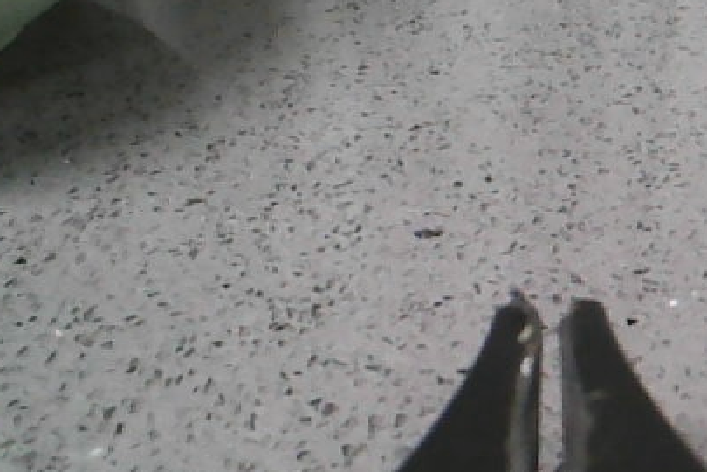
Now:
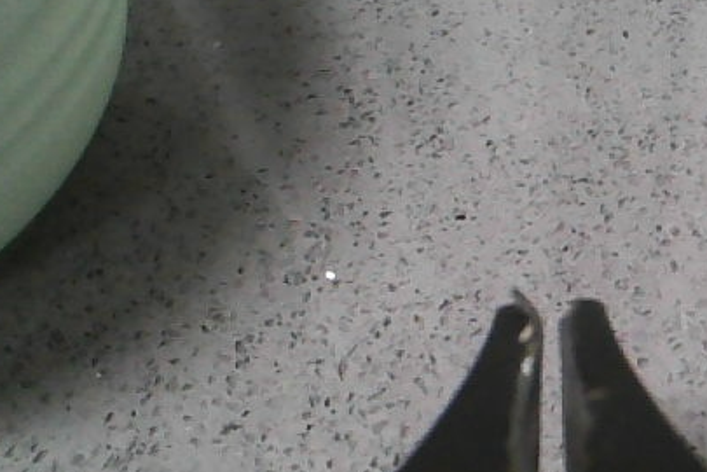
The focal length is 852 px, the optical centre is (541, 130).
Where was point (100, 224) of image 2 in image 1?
[85, 63]
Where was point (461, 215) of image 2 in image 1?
[435, 72]
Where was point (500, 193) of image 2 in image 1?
[473, 59]
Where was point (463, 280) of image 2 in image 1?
[433, 113]
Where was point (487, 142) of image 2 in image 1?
[464, 27]
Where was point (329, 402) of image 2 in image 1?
[294, 188]
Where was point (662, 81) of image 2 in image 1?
out of view
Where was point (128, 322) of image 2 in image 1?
[103, 127]
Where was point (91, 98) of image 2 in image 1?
out of view
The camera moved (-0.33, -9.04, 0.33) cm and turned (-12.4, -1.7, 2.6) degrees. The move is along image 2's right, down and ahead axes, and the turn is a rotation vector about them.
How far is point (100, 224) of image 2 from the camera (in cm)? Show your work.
Match in image 1: (85, 63)
Lens distortion: small
With the camera's turn undone = (85, 63) rotated by (12.4, 1.7, -2.6) degrees = (93, -105)
Disparity in y = -105 - 224 = -329 px
Pixels from centre = -105 - 130 = -235 px
Depth = (focal length * move down - pixels from centre * move ahead) / disparity = (852 * (-9.04) - (-235) * 0.33) / (-329) = (-7702.08 - (-77.55)) / (-329) = -7624.53 / (-329) = 23.2 cm
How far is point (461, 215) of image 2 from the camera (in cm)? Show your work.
Match in image 1: (435, 72)
Lens distortion: small
With the camera's turn undone = (435, 72) rotated by (12.4, 1.7, -2.6) degrees = (450, -114)
Disparity in y = -114 - 215 = -329 px
Pixels from centre = -114 - 130 = -244 px
Depth = (focal length * move down - pixels from centre * move ahead) / disparity = (852 * (-9.04) - (-244) * 0.33) / (-329) = (-7702.08 - (-80.52)) / (-329) = -7621.56 / (-329) = 23.2 cm
